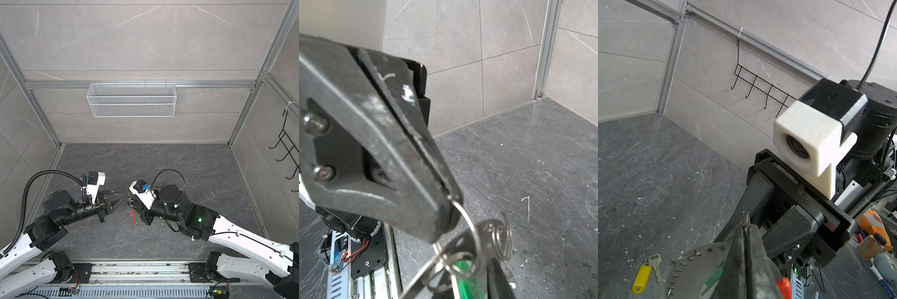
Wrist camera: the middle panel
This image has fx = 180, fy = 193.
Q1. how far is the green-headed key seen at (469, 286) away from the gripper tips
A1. 2.4 centimeters

